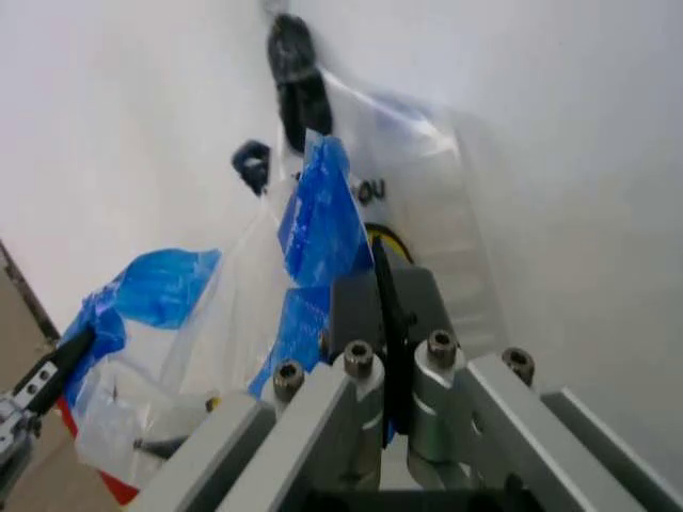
[INFO] shallower of point x=172, y=72 and point x=520, y=34: Point x=520, y=34
[INFO] distance point x=78, y=280 to point x=172, y=72: 45.1 cm
[INFO] depth at point x=61, y=131: 56.5 cm
